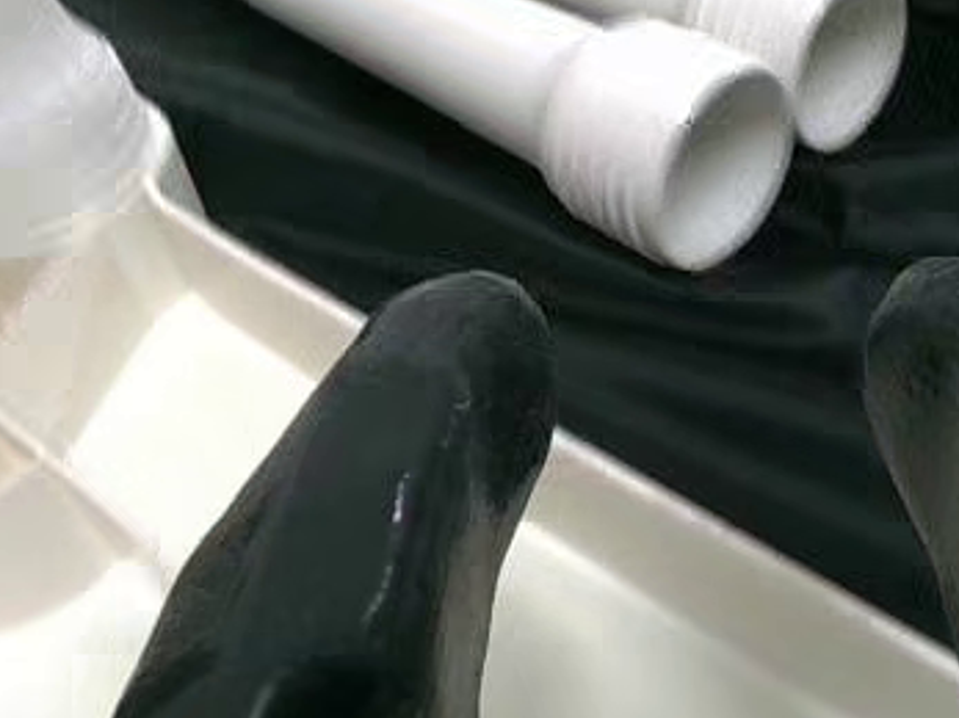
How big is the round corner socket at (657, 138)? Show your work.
Actual size ≈ 5.1 cm
Edge pixels: (553, 89), (778, 195)
Apparent size = √((778 − 553)² + (195 − 89)²) = 249 px
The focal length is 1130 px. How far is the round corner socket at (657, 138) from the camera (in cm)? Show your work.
Distance from the camera = focal length × actual size ÷ apparent size = 1130 × 5.1 ÷ 249 = 23.1 cm
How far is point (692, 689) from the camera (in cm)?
15.9
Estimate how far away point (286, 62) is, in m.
0.316
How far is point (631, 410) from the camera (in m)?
0.210
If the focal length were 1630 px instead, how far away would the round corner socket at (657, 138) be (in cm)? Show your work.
Distance from the camera = focal length × actual size ÷ apparent size = 1630 × 5.1 ÷ 249 = 33.4 cm
